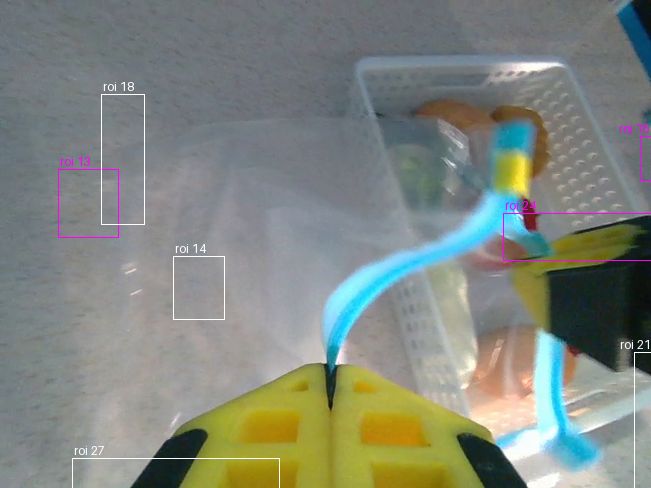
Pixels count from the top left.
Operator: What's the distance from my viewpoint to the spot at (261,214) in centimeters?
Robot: 36.9
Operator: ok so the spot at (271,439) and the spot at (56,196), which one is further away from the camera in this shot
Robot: spot at (56,196)
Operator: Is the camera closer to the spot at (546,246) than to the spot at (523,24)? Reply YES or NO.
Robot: YES.
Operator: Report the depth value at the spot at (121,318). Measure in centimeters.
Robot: 31.1
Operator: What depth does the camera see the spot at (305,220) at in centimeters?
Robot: 37.8
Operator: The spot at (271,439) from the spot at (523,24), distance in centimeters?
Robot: 66.3
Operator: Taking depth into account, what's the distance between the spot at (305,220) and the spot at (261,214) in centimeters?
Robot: 4.2
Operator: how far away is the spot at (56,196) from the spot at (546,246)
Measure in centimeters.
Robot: 36.8
